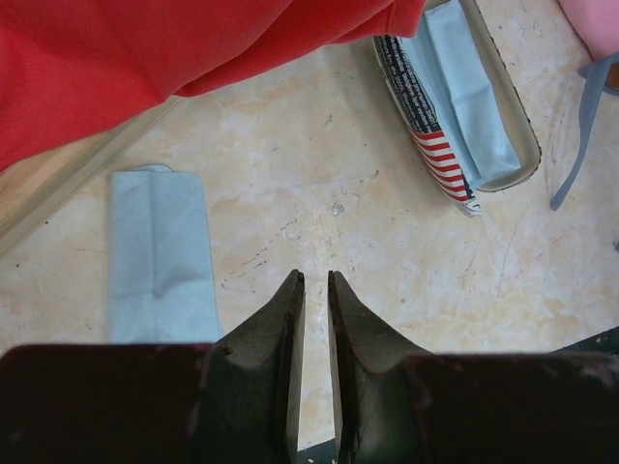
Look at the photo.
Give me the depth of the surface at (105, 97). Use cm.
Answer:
17.1 centimetres
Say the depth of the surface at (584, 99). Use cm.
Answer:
37.5 centimetres
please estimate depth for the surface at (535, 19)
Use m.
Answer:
0.353 metres
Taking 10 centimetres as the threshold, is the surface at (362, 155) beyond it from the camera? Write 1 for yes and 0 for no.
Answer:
1
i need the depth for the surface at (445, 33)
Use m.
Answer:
0.275 metres
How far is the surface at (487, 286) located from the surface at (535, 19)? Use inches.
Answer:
10.1 inches
